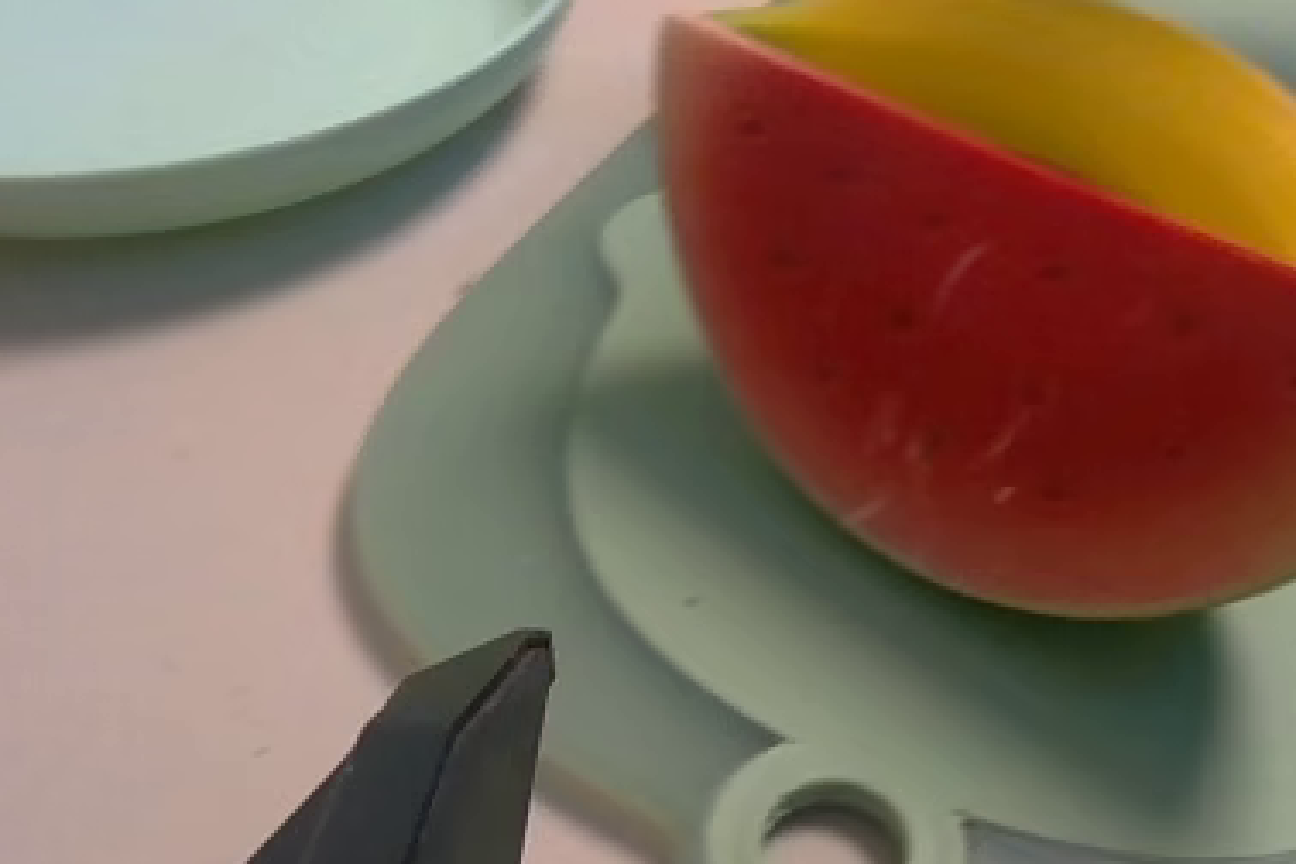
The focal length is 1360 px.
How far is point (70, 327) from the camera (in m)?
0.228
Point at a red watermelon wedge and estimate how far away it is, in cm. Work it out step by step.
Position in the image: (1071, 402)
Opposite edges: (938, 582), (1100, 193)
Size in the image = √((1100 − 938)² + (582 − 193)²) = 421 px
Actual size ≈ 5.4 cm
Distance from the camera = focal length × actual size / size in the image = 1360 × 5.4 / 421 = 17.4 cm
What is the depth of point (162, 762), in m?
0.174
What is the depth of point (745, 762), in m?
0.173
